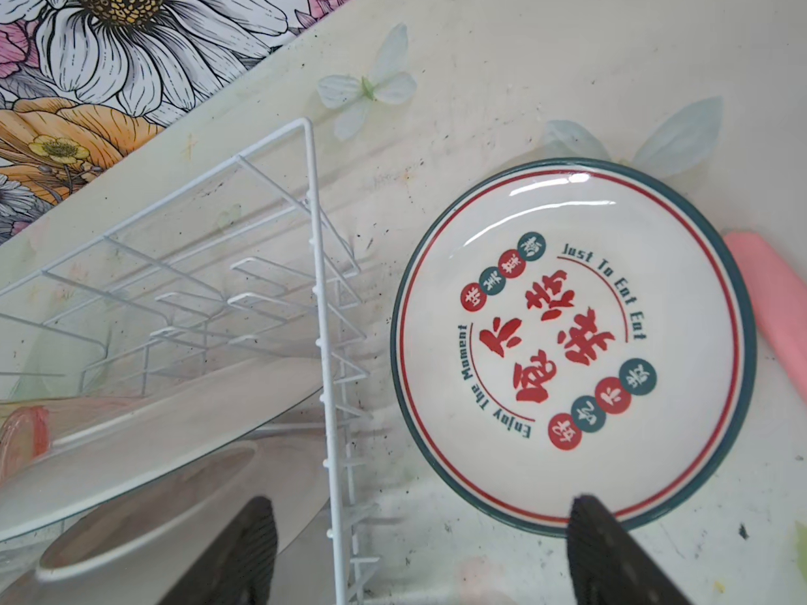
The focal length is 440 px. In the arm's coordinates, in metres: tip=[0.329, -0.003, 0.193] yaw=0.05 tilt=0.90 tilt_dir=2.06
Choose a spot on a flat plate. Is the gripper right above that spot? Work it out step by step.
Flat plate: at (572, 343)
Where the gripper would land: (567, 462)
Offset right in the picture ≈ 0.010 m
Offset up in the picture ≈ 0.060 m
Picture right, in the arm's axes = (cos(yaw), sin(yaw)) = (cos(0.05), sin(0.05)) = (0.999, 0.050)
Picture up, in the arm's axes = (-sin(yaw), cos(yaw)) = (-0.050, 0.999)
Move = offset right · picture right + offset up · picture up = 0.010 · (0.999, 0.050) + 0.060 · (-0.050, 0.999) = (0.007, 0.060) m
Target = tip + move = (0.329, -0.003) + (0.007, 0.060) = (0.336, 0.057) m
Length of the move = √(0.007² + 0.060²) = 0.060 m
Lined up (within 0.02 m)? 0.060 ≥ 0.02, so no
